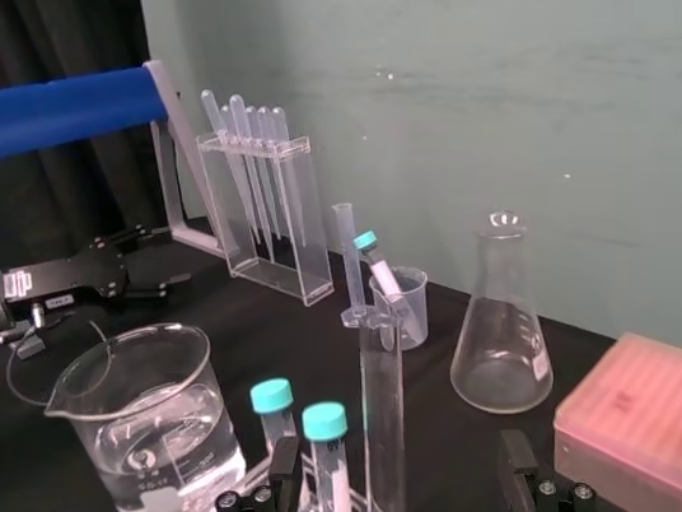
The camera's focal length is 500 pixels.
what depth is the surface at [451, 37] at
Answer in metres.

~0.742 metres

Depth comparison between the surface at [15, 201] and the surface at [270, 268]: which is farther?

the surface at [15, 201]

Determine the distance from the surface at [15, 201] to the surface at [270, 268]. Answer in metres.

~0.700 metres

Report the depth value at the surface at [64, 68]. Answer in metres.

~0.894 metres

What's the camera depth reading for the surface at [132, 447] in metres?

~0.293 metres

